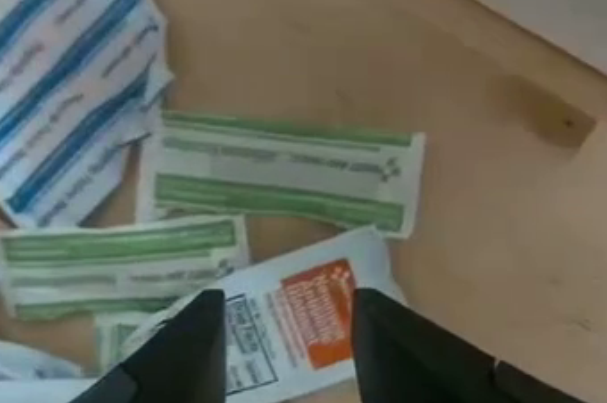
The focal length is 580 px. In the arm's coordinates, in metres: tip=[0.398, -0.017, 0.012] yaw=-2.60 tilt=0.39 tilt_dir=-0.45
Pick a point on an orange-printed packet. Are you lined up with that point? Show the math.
Orange-printed packet: at (293, 332)
Going straight down, the gripper lands at: (311, 303)
Offset right in the image ~ -0.004 m
Offset up in the image ~ -0.007 m
Image right, in the arm's axes = (cos(yaw), sin(yaw)) = (cos(-2.60), sin(-2.60)) = (-0.857, -0.516)
Image up, in the arm's axes = (-sin(yaw), cos(yaw)) = (0.516, -0.857)
Move = offset right * image right + offset up * image up = -0.004 * (-0.857, -0.516) + (-0.007) * (0.516, -0.857) = (0.000, 0.008) m
Target = tip + move = (0.398, -0.017) + (0.000, 0.008) = (0.398, -0.009) m
Distance to move = sqrt(0.000**2 + 0.008**2) = 0.008 m
Lined up (within 0.02 m)? 0.008 < 0.02, so yes
